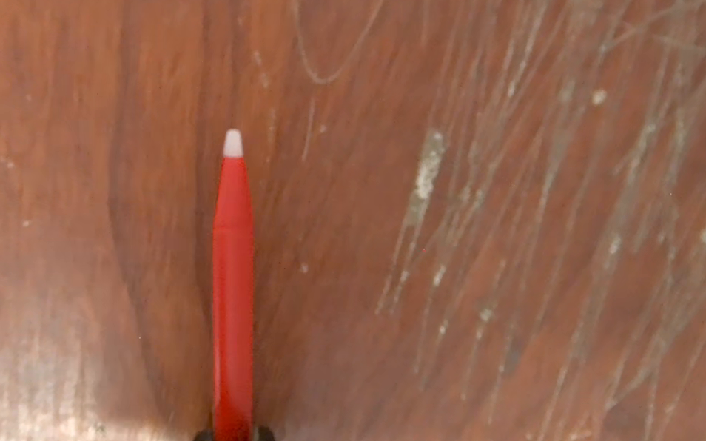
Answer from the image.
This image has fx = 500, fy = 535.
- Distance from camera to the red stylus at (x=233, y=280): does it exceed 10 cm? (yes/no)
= No
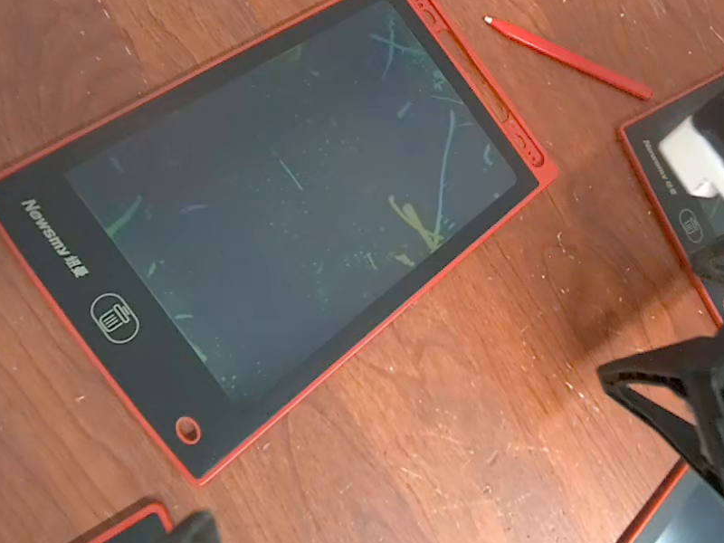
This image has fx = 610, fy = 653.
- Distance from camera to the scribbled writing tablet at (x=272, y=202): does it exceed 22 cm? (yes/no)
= Yes
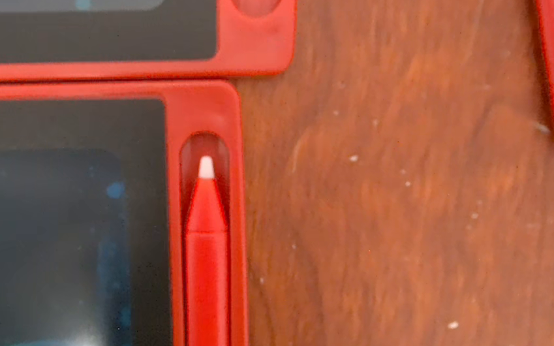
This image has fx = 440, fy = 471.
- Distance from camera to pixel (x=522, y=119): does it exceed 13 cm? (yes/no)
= No
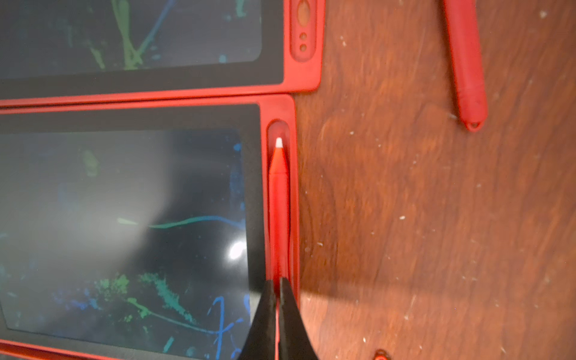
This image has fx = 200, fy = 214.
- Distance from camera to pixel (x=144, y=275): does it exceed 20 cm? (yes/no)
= No
